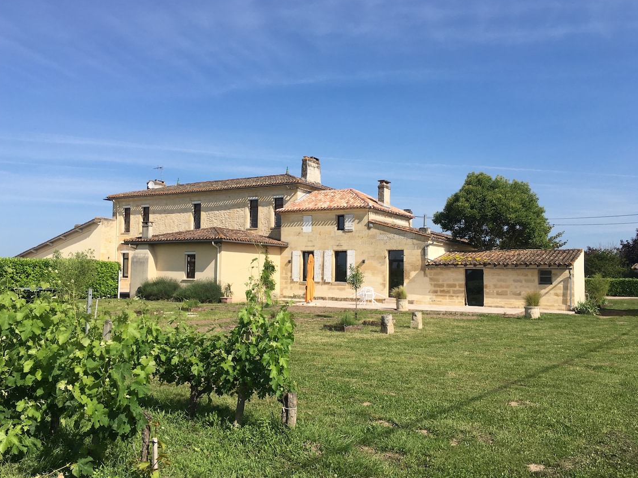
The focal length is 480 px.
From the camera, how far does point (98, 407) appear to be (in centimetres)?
331

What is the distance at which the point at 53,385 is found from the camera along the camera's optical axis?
366cm

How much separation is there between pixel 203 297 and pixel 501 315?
12345 mm

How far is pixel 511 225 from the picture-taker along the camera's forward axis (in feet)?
86.6

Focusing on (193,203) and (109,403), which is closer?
(109,403)

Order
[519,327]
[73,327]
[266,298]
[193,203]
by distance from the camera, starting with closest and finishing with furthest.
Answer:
1. [73,327]
2. [266,298]
3. [519,327]
4. [193,203]

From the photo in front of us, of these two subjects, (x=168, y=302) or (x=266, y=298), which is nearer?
(x=266, y=298)

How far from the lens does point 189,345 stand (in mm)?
4856

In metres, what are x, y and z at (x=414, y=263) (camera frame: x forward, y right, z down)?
(21.60, 4.32, 1.08)

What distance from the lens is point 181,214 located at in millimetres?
29298

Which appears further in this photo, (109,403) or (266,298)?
(266,298)

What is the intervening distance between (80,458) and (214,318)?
11054mm

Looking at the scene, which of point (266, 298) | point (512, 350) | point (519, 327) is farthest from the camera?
point (519, 327)

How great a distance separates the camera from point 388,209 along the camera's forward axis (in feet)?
89.8

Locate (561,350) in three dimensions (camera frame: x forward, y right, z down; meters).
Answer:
(9.73, 4.90, 2.25)

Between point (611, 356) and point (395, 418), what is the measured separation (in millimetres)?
6300

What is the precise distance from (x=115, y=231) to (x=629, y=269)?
36.0 meters

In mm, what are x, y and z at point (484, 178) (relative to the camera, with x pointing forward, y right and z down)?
(26639, 9180, -3343)

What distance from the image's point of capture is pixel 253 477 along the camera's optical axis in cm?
366

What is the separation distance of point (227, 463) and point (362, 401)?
2.21m

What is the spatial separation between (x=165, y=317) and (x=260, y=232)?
14.2m

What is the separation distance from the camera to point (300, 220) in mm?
24583

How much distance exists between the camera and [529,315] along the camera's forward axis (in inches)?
624
